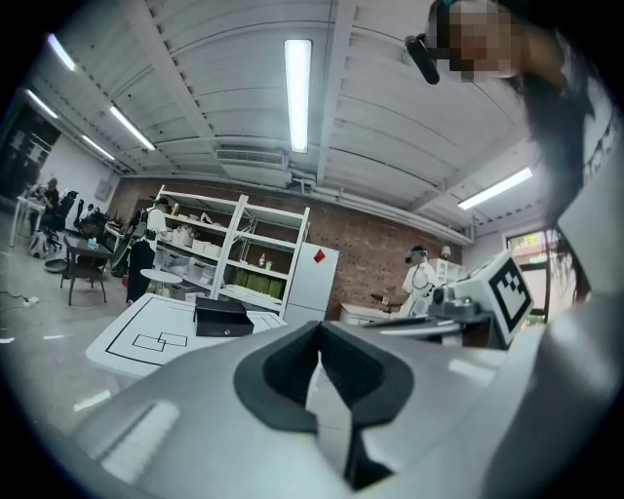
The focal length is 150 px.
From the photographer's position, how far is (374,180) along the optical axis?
2352 mm

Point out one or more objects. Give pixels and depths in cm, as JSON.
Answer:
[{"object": "box", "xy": [223, 317], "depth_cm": 59.3}]

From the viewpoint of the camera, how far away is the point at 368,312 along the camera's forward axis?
2.121m

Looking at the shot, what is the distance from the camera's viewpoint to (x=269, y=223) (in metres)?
2.626

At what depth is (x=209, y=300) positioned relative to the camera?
0.628 m

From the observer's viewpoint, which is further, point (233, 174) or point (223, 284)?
point (233, 174)

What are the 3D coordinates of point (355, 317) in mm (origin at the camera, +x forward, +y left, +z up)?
(1917, -565, -964)

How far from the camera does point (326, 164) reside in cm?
225.4

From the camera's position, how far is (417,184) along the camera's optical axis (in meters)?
2.096

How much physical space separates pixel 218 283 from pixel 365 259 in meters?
2.412

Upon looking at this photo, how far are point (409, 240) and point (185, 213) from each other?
486.1 cm

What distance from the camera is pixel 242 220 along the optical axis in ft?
8.480

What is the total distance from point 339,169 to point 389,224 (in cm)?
148.0

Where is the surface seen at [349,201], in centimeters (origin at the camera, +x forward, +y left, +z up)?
(250.4, -61.1, 84.1)

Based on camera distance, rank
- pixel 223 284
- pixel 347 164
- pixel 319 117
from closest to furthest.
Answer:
pixel 319 117
pixel 223 284
pixel 347 164

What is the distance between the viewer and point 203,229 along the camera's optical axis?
2.380m

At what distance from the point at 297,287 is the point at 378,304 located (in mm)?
1621
